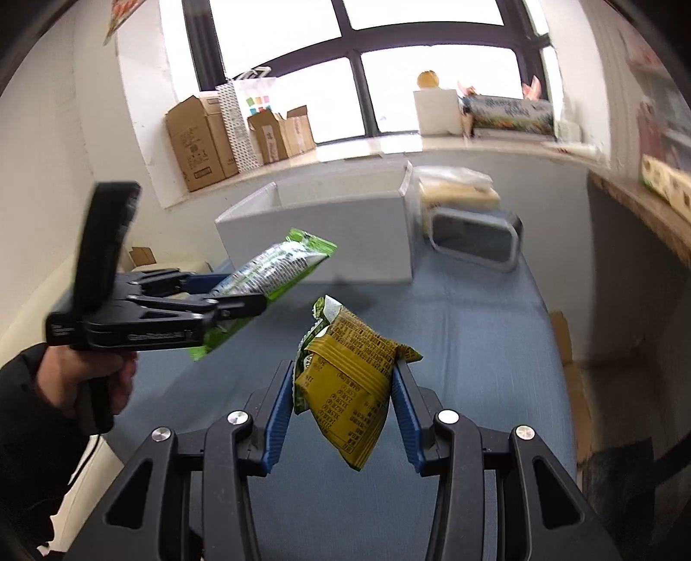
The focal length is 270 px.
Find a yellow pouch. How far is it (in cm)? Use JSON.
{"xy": [344, 365], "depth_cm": 10.7}
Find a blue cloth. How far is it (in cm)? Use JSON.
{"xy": [478, 324], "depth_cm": 25.3}
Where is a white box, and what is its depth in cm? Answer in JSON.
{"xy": [358, 205], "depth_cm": 29.3}
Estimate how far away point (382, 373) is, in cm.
10.8
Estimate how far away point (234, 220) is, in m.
0.353
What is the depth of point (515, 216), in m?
0.294
